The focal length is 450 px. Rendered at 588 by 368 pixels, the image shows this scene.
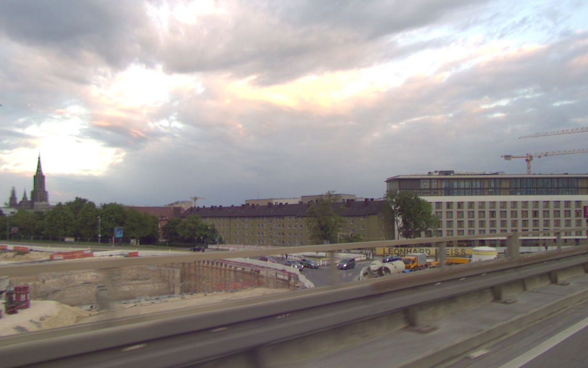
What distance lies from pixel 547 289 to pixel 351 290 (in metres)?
53.2

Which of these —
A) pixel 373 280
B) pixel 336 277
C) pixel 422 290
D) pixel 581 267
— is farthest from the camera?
pixel 336 277

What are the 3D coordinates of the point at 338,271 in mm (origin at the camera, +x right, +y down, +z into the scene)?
(7765, 14933, 79207)

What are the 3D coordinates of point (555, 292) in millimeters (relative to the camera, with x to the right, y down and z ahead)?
(4240, 1710, 7663)

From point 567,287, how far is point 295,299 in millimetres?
56631

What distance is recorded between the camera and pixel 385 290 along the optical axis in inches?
2235

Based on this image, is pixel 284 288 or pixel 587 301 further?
pixel 284 288

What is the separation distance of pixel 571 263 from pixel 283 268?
70.2 metres

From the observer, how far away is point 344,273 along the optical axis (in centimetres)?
7734

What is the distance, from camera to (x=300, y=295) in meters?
62.2

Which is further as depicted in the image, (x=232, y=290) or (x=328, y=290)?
(x=232, y=290)

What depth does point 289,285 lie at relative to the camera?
6692 centimetres

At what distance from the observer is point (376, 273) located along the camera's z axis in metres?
77.3

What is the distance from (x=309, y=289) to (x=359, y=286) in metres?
11.5

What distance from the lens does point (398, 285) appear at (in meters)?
35.4

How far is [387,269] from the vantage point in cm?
7730

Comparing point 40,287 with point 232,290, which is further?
point 40,287

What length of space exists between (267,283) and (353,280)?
1384 centimetres

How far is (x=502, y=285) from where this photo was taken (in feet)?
23.1

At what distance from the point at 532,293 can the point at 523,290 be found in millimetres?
274

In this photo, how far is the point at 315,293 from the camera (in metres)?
53.9

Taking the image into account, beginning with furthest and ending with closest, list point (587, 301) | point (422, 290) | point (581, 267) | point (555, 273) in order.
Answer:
1. point (422, 290)
2. point (581, 267)
3. point (555, 273)
4. point (587, 301)

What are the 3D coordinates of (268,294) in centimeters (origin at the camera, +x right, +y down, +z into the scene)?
(-362, 1464, 6085)
